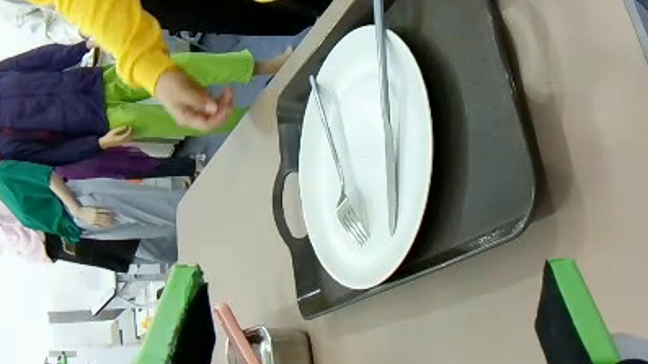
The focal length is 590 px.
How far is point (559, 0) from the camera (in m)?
0.405
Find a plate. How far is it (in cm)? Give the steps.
Location: (348, 77)
Endpoints: (355, 288), (375, 36)
Size in pixels = sqrt((375 - 355)^2 + (288 - 36)^2) = 253 px
Actual size ≈ 24.8 cm
Distance = focal length * actual size / size in pixels = 590 * 24.8 / 253 = 57.8 cm
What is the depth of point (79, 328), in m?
2.660
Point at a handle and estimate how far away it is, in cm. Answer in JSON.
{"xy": [244, 346], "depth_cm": 72.2}
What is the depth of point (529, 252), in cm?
40.8
